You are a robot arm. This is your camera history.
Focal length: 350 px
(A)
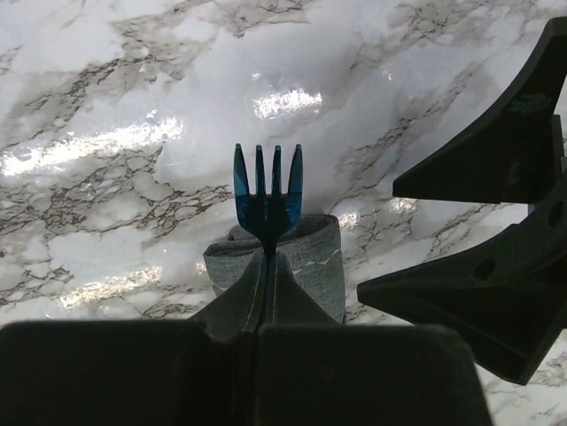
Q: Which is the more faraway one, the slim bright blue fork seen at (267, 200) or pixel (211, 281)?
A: pixel (211, 281)
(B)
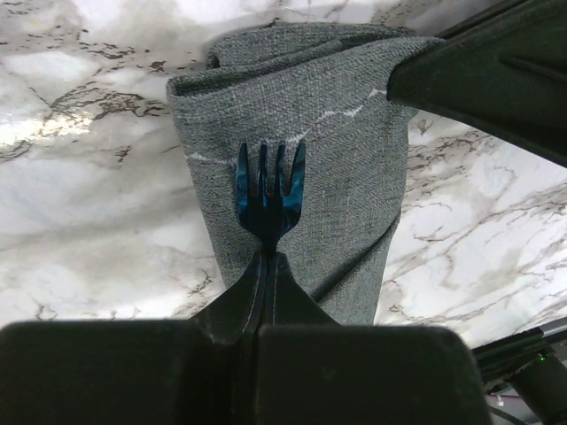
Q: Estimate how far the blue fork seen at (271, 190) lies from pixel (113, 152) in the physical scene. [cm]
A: 6.2
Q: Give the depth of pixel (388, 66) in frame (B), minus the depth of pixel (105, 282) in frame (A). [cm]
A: -11.2
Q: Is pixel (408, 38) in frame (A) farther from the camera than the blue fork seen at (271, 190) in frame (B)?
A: yes
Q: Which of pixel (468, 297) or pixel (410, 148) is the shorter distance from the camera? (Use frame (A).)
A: pixel (468, 297)
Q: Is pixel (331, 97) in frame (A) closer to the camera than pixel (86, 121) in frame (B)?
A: no
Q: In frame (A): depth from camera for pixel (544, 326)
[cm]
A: 12.4
